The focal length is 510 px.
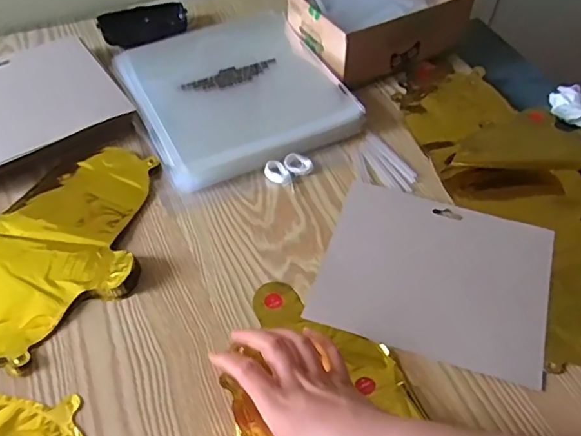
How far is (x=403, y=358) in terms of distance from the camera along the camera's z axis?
404 millimetres

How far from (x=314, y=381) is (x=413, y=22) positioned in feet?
1.49

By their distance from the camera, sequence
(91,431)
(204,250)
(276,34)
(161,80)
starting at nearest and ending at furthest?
(91,431) → (204,250) → (161,80) → (276,34)

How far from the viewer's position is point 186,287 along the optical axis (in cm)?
44.4

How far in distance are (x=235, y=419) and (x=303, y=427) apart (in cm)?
6.9

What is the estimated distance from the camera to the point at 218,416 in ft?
1.20

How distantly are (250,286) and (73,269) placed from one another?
0.523 ft

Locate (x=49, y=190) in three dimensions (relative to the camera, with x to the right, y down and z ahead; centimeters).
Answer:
(-24.5, -2.6, 51.4)

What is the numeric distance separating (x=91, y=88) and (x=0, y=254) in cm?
23.3

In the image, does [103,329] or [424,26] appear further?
[424,26]

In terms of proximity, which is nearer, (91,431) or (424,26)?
(91,431)

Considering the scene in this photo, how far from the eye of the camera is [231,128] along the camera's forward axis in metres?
0.56

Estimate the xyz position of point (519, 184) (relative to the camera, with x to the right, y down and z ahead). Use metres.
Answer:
(0.232, -0.031, 0.531)

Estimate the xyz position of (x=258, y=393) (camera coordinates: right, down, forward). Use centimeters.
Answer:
(-2.2, 12.0, 33.4)

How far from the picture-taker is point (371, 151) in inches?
22.05

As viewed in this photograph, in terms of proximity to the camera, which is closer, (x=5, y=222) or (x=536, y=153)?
(x=5, y=222)

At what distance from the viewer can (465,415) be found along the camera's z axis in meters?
0.37

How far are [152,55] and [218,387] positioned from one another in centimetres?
41.6

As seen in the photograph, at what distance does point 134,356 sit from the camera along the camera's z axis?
0.40 meters

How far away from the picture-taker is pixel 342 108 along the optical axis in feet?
1.85

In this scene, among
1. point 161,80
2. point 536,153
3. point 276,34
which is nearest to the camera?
point 536,153

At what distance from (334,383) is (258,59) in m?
0.41

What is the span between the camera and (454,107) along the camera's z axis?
612 mm
